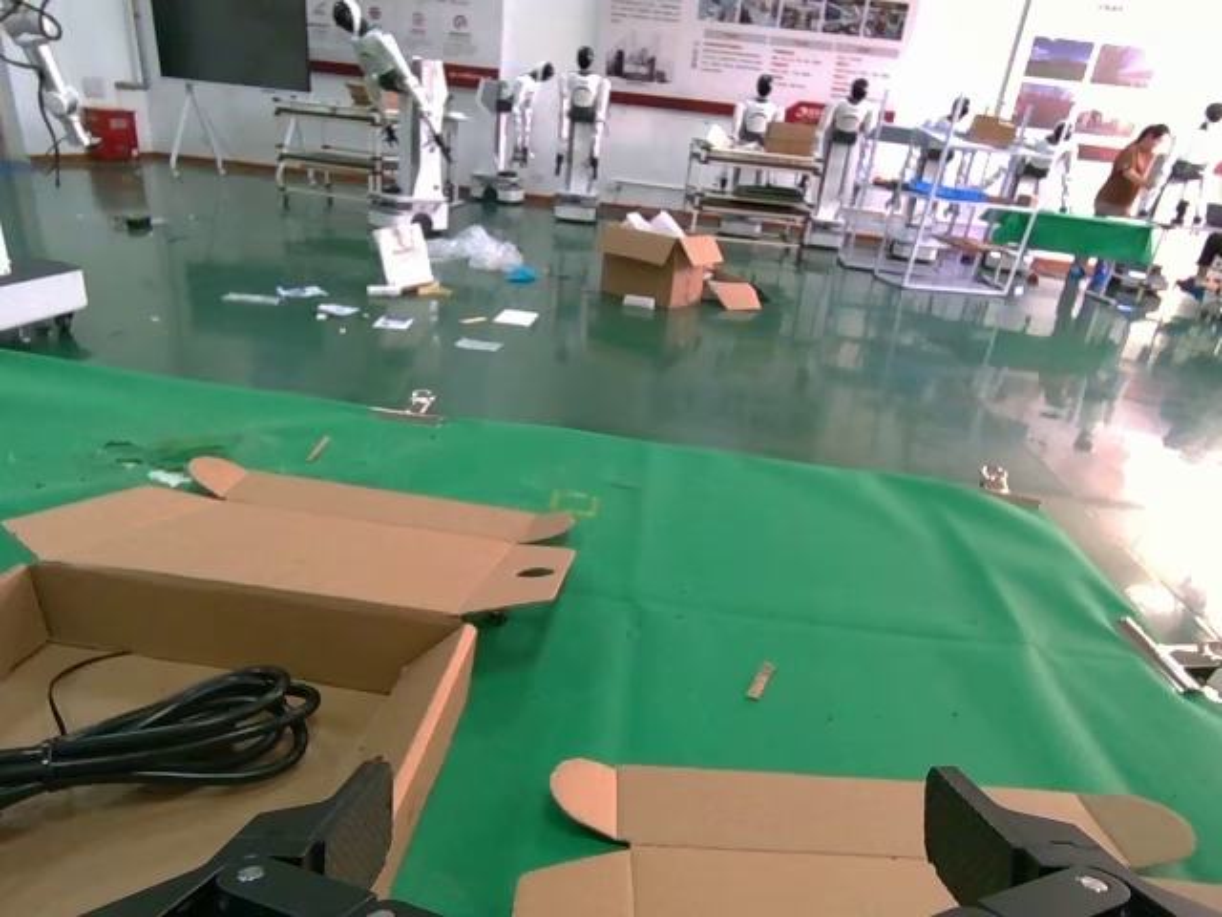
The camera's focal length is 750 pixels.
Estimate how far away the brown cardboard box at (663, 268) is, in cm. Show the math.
True span ≈ 55.8 cm
Opposite edges: (605, 261), (703, 274)
Apparent span = sqrt((703 - 605)^2 + (274 - 261)^2) = 99 px
Distance from the camera = focal length * true span / apparent span = 750 * 55.8 / 99 = 422.7 cm
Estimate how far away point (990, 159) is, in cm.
510.2
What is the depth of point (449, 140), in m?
5.797
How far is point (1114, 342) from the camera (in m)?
4.465
